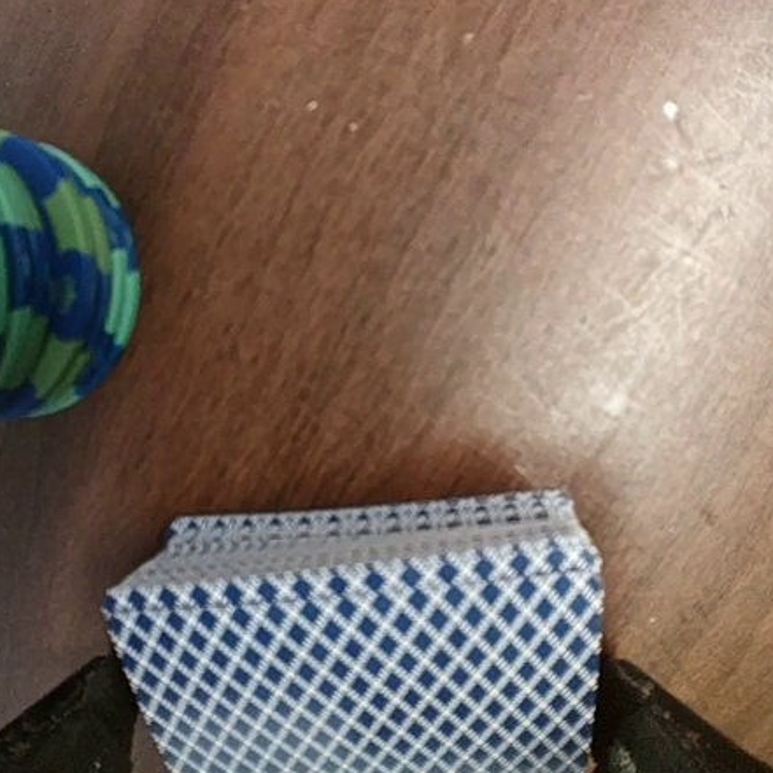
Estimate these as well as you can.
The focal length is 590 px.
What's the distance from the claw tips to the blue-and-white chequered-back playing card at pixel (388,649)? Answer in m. 0.033 meters.
